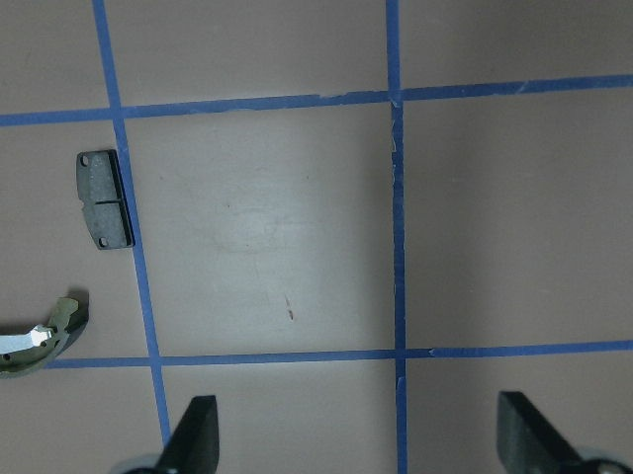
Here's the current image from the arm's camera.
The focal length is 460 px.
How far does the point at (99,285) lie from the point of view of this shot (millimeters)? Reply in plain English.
The point at (99,285) appears at a camera distance of 440 mm.
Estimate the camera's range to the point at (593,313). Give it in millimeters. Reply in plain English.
The point at (593,313) sits 426 mm from the camera.
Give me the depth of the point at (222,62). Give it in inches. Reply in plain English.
From where the picture was taken, the point at (222,62) is about 15.2 in away.
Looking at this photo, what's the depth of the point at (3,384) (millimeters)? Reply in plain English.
Relative to the camera, the point at (3,384) sits at a depth of 471 mm.
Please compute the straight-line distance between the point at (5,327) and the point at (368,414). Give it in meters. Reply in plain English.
The segment joining the point at (5,327) and the point at (368,414) has a length of 0.373 m.
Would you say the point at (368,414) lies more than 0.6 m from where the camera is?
no
